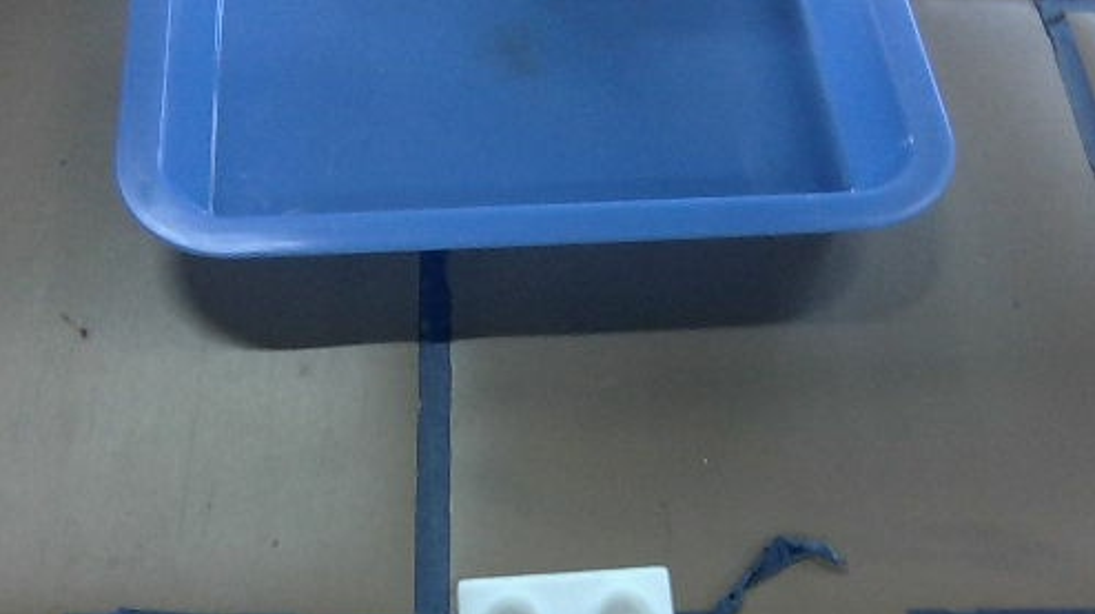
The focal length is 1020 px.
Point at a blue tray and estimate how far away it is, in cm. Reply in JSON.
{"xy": [683, 56], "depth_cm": 37.9}
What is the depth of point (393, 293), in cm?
33.1
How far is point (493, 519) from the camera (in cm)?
30.0
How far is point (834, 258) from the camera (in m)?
0.34
